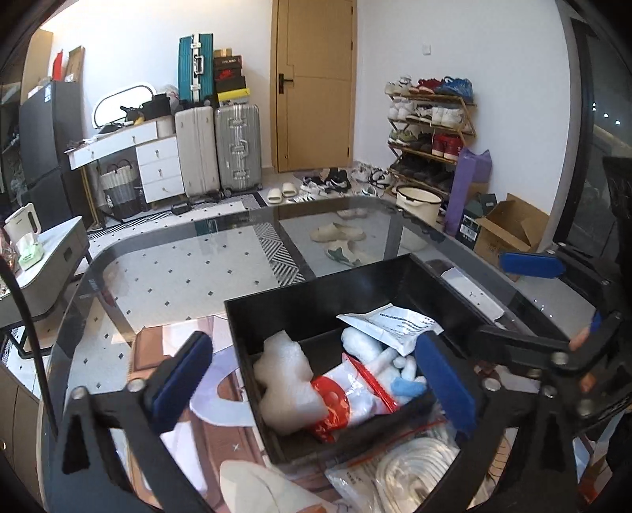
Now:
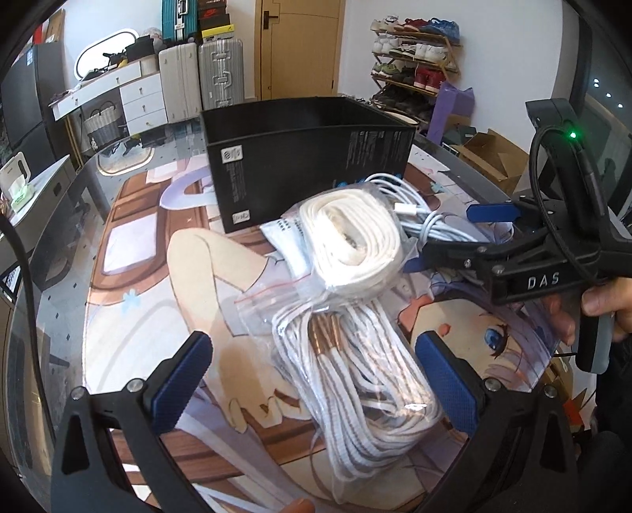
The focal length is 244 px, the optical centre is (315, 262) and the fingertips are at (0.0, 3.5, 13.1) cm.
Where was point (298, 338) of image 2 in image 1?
out of view
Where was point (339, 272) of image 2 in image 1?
out of view
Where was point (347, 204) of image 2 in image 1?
[422, 467]
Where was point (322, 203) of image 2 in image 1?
[399, 470]
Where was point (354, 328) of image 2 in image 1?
out of view
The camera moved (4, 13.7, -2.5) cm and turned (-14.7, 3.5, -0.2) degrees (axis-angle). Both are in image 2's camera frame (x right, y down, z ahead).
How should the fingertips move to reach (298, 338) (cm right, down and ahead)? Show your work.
Same point in image 1: out of view, so can't triangulate
Depth by eye ≈ 11.0 cm
Right of the camera = (x - centre x) * depth / focal length = (298 - 315) * 11.0 / 244 = -0.8 cm
Down from the camera = (y - centre y) * depth / focal length = (338 - 262) * 11.0 / 244 = 3.4 cm
From the fingertips = (right, down, depth) - fingertips = (-0.8, 3.4, 11.0) - (0.0, 3.5, 13.1) = (-0.8, -0.1, -2.1) cm
Between the fingers? yes
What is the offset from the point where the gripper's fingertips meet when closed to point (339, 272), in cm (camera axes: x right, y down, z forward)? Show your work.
Same point in image 1: out of view, so can't triangulate
Depth by eye ≈ 11.7 cm
Right of the camera = (x - centre x) * depth / focal length = (339 - 315) * 11.7 / 244 = 1.2 cm
Down from the camera = (y - centre y) * depth / focal length = (272 - 262) * 11.7 / 244 = 0.5 cm
From the fingertips = (right, down, depth) - fingertips = (1.2, 0.5, 11.7) - (0.0, 3.5, 13.1) = (1.2, -3.0, -1.4) cm
Between the fingers? no
